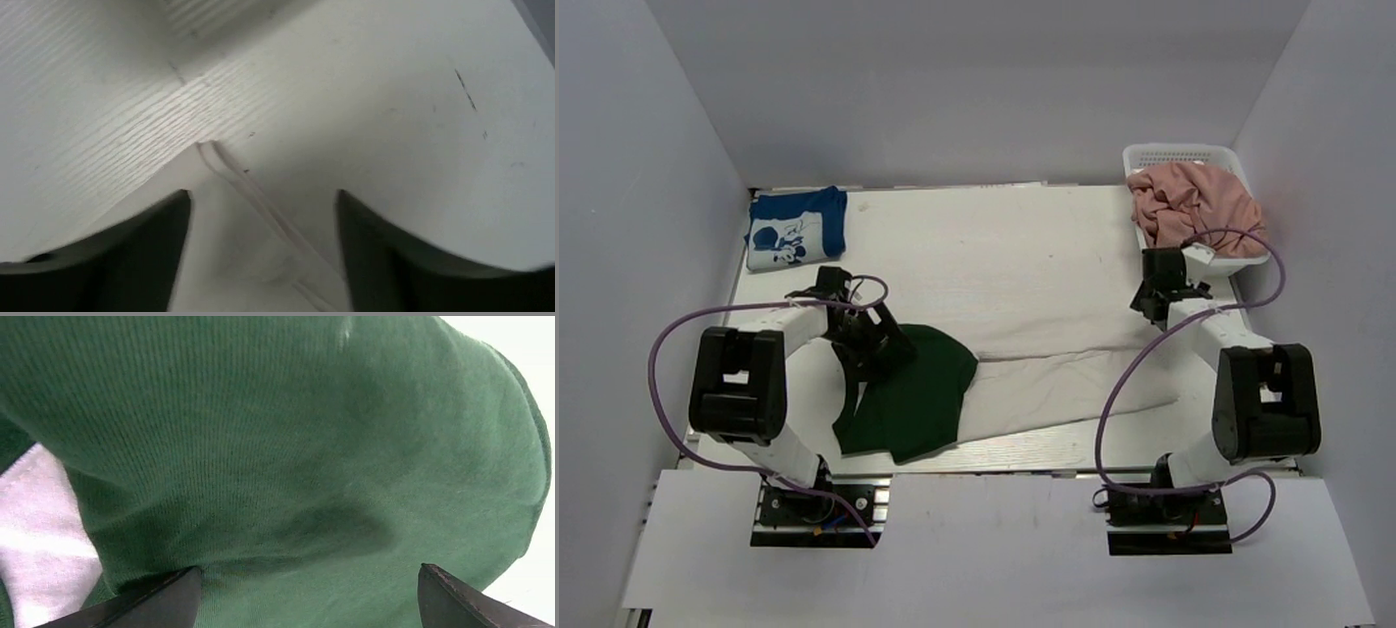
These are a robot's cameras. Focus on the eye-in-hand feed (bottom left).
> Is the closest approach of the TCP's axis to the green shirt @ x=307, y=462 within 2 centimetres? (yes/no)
no
